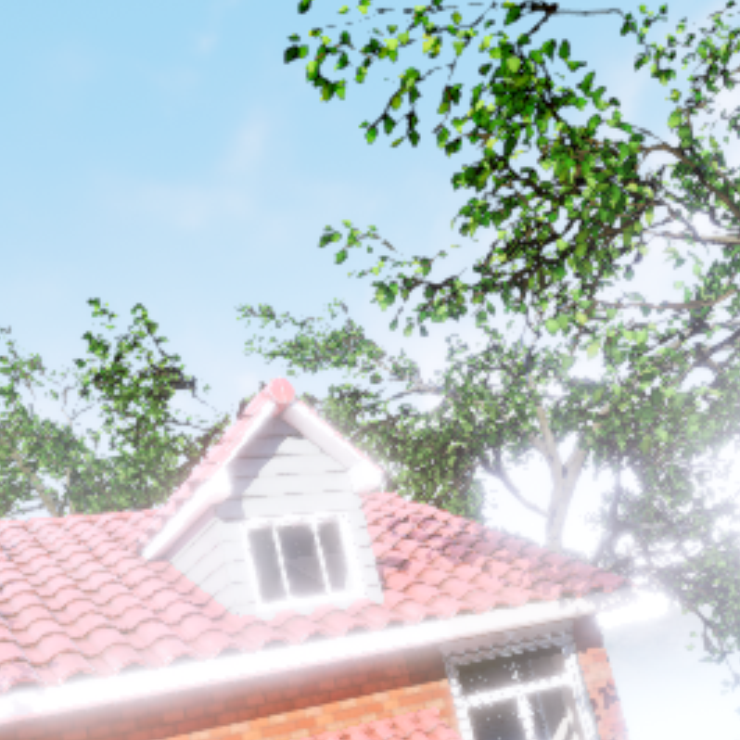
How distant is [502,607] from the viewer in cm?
1102

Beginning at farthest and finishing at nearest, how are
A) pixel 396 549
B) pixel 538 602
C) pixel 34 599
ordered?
1. pixel 396 549
2. pixel 538 602
3. pixel 34 599

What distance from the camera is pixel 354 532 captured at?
1090cm

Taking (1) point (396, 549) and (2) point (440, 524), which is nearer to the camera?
(1) point (396, 549)

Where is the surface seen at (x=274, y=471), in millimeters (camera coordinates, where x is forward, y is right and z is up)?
(10756, -1143, -1294)

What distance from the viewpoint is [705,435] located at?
7851 mm

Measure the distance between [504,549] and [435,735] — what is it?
3903 millimetres

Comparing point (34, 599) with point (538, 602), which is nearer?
point (34, 599)

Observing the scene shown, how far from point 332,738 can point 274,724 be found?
2.28 ft

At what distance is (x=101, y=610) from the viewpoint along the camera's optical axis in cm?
992

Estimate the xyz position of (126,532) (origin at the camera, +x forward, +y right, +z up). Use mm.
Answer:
(13143, -3596, -2488)

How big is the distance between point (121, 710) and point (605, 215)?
22.6 ft

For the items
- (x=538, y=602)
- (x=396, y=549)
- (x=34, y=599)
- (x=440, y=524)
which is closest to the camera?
(x=34, y=599)

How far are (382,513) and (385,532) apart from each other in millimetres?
1216

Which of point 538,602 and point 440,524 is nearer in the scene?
point 538,602

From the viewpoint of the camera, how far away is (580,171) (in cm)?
876

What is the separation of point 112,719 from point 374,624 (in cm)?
300

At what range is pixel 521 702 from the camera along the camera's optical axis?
35.9 ft

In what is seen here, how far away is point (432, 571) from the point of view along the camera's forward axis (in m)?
11.8

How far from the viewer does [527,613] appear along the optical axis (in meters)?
10.8

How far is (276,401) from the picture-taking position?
10.8 m

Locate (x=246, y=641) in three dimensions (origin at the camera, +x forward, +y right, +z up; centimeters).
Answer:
(917, -133, -292)

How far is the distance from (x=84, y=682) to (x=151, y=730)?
3.52 ft
